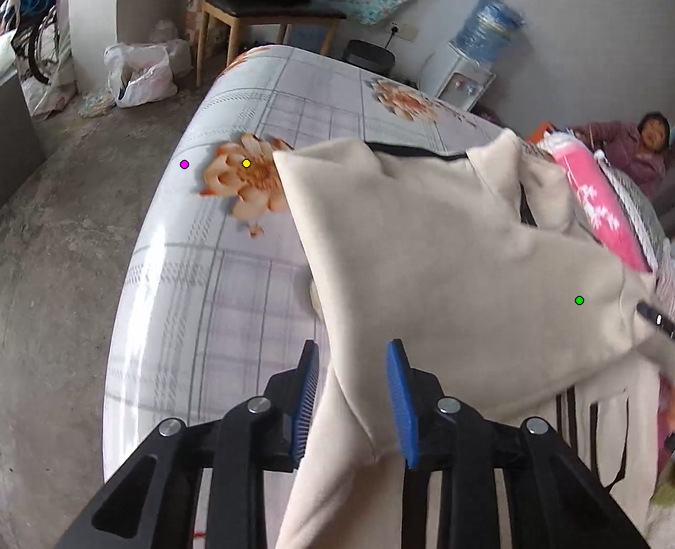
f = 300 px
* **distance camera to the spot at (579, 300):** 22 cm
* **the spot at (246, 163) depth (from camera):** 20 cm
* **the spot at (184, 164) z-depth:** 19 cm
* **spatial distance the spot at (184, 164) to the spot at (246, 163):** 5 cm
